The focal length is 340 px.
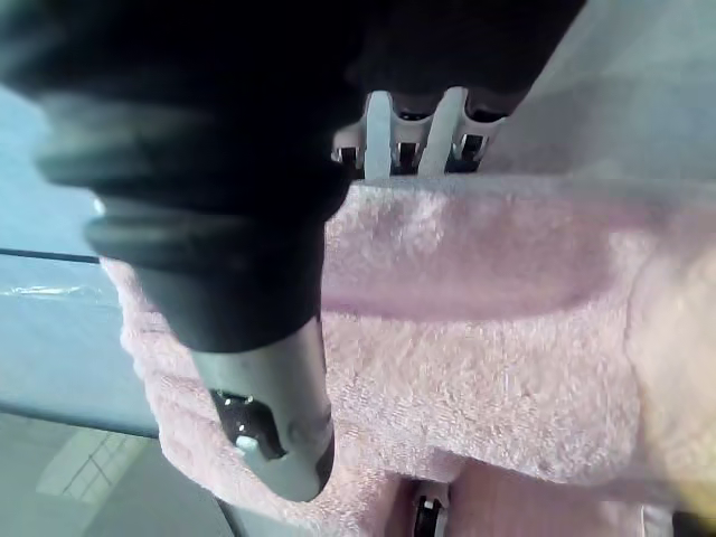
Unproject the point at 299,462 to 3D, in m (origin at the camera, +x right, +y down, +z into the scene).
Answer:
(-0.010, 0.039, 0.072)

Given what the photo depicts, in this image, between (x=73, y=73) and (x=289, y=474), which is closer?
(x=73, y=73)

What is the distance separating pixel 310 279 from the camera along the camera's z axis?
6.3 cm

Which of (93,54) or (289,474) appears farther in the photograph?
(289,474)

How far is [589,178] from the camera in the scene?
0.14 meters

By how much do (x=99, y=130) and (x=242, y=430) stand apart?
55 millimetres

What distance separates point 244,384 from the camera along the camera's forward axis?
0.06 metres

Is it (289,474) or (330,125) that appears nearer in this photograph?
(330,125)

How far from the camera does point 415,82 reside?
61 mm

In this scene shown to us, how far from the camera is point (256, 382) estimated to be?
62 millimetres

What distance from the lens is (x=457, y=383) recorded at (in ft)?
0.32

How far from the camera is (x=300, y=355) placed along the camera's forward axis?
0.212 ft

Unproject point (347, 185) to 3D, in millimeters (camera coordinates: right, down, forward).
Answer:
(0, -18, 64)

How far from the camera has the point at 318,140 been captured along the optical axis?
0.05 metres

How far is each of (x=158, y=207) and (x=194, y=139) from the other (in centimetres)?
1.1

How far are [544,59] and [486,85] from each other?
0.046ft

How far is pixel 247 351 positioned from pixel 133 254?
0.93 inches

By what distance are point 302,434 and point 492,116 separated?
0.10 metres

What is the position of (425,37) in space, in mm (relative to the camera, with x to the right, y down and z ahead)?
(11, -36, 49)

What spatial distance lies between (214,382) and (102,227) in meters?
0.03

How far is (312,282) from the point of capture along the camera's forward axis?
6.3 cm
